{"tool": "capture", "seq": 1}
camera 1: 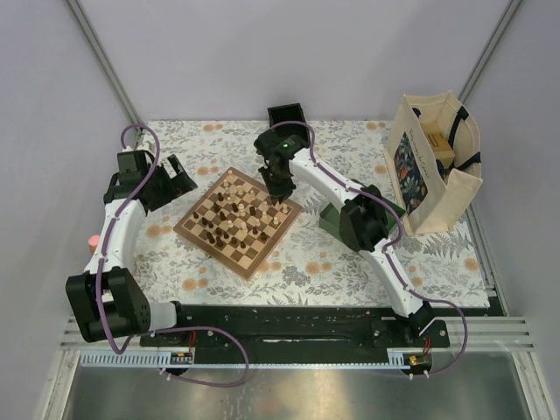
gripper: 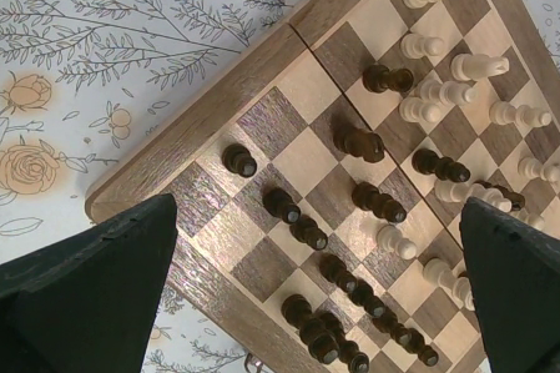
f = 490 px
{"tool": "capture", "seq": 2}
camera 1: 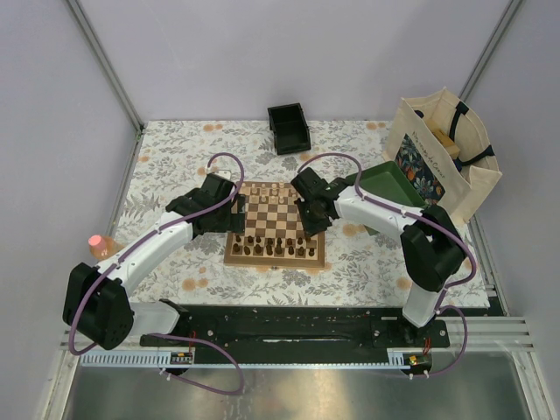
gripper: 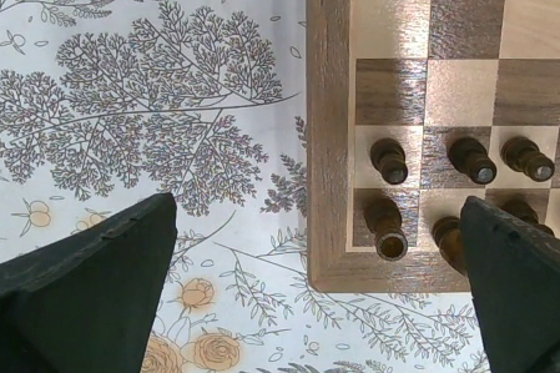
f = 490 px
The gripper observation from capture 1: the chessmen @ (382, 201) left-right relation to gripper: right
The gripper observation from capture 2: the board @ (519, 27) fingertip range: 0.12m
